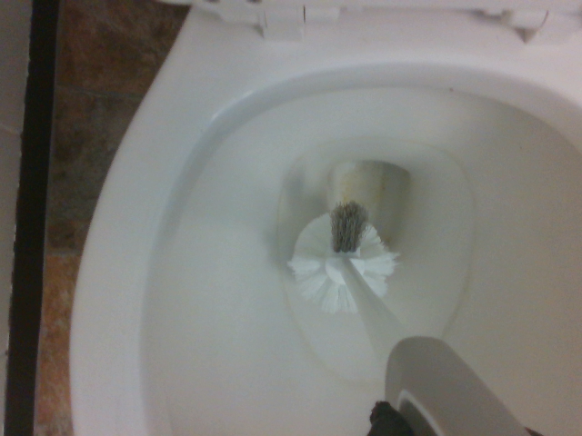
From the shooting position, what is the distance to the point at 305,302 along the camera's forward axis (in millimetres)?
462

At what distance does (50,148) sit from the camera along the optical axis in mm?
663

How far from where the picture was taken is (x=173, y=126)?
29.6cm

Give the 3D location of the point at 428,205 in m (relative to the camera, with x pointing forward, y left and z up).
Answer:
(0.501, -0.124, 0.005)

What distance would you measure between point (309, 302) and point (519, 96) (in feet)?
0.76

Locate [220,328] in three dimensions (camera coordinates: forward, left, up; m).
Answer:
(0.386, 0.050, -0.082)

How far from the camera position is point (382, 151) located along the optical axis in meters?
0.50

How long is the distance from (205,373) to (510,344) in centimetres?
22.0

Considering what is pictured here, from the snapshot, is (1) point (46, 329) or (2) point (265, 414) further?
(1) point (46, 329)

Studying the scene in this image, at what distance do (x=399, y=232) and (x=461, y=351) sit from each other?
135mm

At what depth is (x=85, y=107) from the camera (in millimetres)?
676

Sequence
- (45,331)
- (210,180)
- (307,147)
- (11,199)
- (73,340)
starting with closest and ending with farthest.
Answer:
1. (73,340)
2. (210,180)
3. (307,147)
4. (11,199)
5. (45,331)

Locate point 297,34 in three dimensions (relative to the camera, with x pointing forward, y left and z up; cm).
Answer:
(30.0, -0.3, 9.6)

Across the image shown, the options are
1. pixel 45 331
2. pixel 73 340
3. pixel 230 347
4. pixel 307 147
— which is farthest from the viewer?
pixel 45 331

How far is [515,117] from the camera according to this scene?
358 mm

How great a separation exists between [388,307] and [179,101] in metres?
0.27

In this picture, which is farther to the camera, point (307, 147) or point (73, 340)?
point (307, 147)

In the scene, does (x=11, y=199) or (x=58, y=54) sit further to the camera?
(x=58, y=54)

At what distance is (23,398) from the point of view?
0.62 meters

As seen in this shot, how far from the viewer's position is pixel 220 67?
0.985 feet

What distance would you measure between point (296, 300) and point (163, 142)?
0.700ft

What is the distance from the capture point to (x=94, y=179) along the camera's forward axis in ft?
2.21

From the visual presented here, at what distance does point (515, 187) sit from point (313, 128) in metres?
0.15
